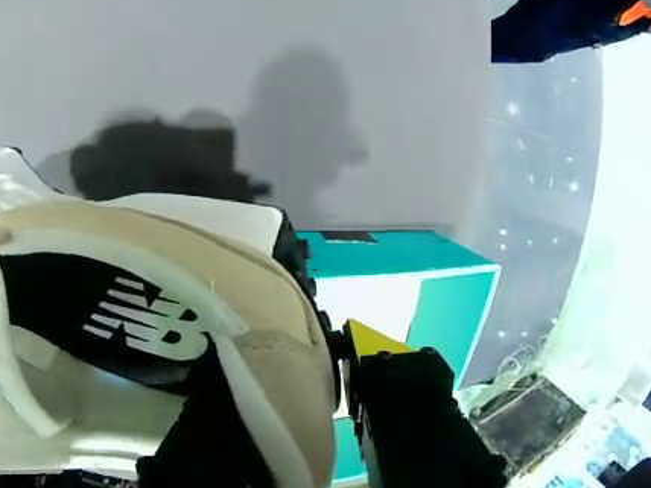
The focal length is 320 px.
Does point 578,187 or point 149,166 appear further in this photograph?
point 578,187

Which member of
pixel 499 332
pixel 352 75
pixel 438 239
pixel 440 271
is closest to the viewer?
pixel 440 271

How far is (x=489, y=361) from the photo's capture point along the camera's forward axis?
1869mm

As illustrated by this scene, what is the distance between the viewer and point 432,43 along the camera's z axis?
356 mm

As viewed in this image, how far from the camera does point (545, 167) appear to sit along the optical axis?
1.48 m

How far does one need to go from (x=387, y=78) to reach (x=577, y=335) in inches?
123.53

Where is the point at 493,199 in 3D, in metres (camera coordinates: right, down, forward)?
(0.831, -0.198, 1.431)

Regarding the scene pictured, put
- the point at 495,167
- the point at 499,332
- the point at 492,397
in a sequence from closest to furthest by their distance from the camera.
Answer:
the point at 495,167
the point at 499,332
the point at 492,397

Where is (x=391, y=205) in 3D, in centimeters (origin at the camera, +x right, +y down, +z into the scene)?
(8.8, -5.0, 41.9)

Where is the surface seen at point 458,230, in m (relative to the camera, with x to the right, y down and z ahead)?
(0.203, -0.017, 0.464)

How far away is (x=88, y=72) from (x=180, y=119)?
5.45 inches

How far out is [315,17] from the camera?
311 mm

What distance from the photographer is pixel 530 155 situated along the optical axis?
1.42 m

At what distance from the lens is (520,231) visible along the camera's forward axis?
61.51 inches

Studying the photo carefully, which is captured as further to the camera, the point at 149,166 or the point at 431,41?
the point at 431,41

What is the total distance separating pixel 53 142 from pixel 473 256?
1.712 feet

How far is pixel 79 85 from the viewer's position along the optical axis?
0.26m

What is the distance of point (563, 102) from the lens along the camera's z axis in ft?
4.56

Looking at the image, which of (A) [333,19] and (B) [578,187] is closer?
(A) [333,19]

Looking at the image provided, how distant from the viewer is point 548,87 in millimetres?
1328

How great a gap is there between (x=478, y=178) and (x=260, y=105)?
1.087 ft

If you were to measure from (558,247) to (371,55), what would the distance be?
2.05 metres

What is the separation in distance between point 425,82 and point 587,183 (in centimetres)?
212.4
